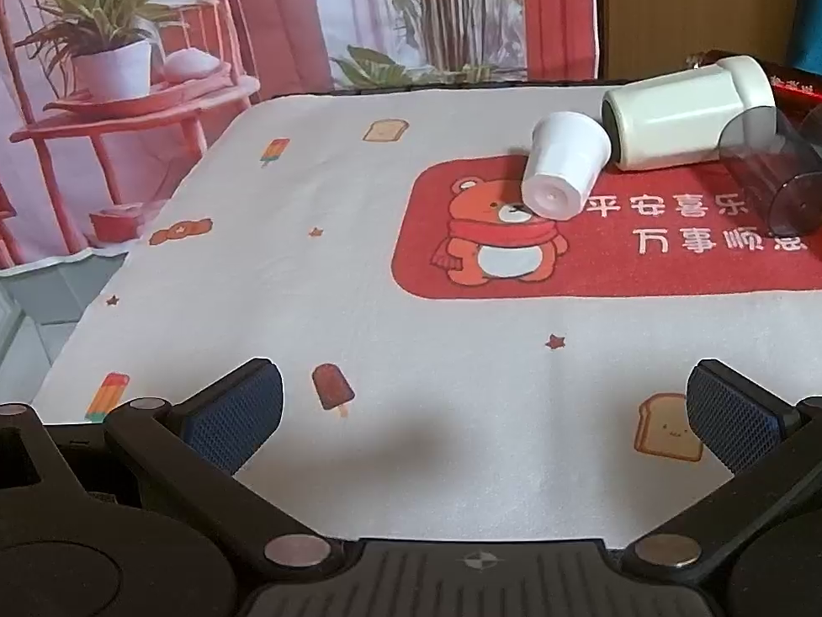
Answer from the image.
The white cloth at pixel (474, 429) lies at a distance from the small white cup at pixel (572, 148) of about 221 millimetres.
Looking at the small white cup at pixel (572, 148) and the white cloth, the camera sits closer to the white cloth.
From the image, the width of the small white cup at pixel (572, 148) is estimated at 53 millimetres.
